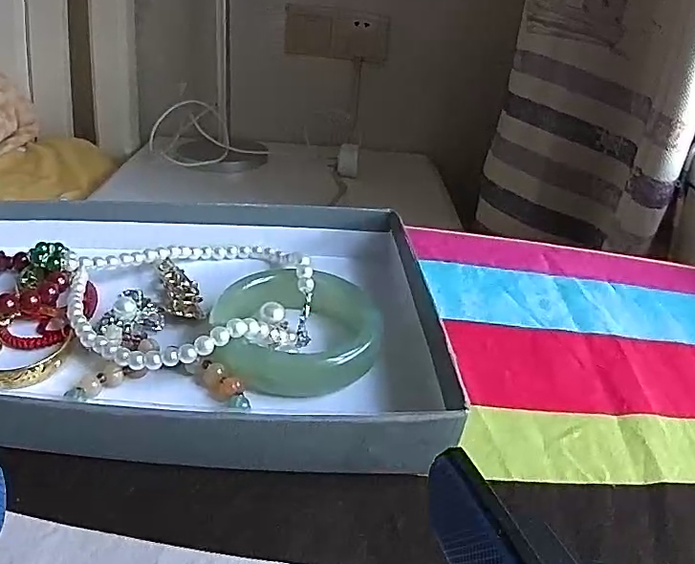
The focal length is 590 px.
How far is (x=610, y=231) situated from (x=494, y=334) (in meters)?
0.346

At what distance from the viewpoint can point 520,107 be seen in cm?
73.3

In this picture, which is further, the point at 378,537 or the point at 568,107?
the point at 568,107

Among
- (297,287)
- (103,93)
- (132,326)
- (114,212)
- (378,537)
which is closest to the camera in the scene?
(378,537)

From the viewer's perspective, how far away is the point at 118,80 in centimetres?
93.3

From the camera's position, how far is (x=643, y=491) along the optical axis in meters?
0.216

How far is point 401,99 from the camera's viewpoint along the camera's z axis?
101.4 cm

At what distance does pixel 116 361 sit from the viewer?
0.227 meters

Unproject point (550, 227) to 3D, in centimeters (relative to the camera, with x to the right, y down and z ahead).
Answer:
(26.6, -7.1, 73.5)

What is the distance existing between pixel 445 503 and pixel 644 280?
345 mm

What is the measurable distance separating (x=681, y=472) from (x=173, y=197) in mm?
707

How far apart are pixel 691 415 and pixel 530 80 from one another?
56.3 centimetres

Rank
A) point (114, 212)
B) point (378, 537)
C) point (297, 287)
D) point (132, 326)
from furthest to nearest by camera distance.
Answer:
1. point (114, 212)
2. point (297, 287)
3. point (132, 326)
4. point (378, 537)

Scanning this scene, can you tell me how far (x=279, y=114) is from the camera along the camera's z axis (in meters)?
1.022

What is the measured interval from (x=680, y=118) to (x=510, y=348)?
0.326 meters

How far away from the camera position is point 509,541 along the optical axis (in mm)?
83

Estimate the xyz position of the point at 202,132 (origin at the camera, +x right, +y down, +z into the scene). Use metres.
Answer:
(-0.220, -0.236, 0.882)

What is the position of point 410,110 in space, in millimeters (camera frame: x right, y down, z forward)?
(120, -303, 1023)

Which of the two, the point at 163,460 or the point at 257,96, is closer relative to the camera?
the point at 163,460

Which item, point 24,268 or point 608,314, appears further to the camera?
point 608,314

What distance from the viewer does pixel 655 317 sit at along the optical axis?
34.2 centimetres

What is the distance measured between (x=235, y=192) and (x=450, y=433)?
0.663 meters

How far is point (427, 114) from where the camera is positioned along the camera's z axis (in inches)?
40.40
